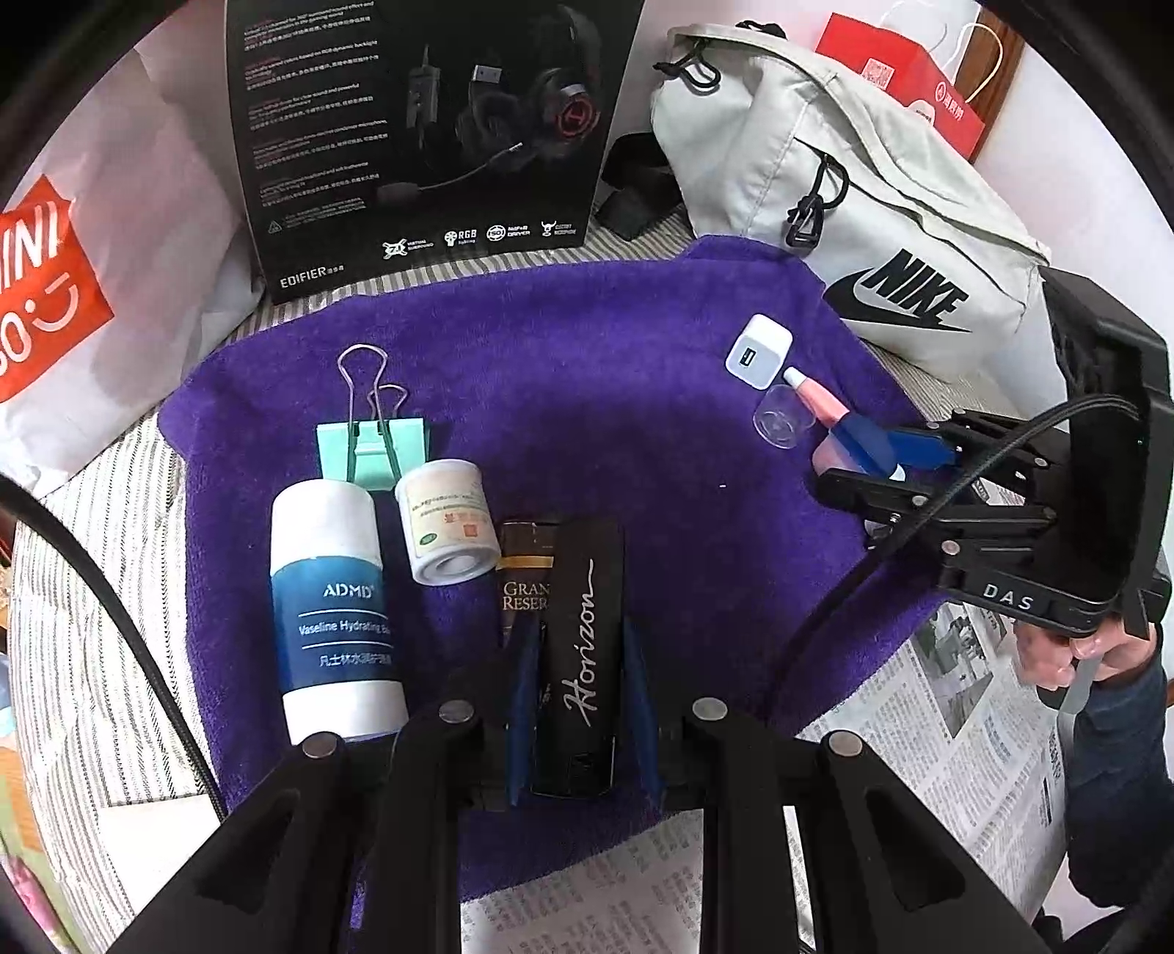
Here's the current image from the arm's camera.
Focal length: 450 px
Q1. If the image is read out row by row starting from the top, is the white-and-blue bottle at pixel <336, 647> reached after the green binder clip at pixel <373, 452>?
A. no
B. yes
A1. B.

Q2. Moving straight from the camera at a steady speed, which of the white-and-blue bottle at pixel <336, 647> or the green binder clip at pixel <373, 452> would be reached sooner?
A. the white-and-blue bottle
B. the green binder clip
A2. A.

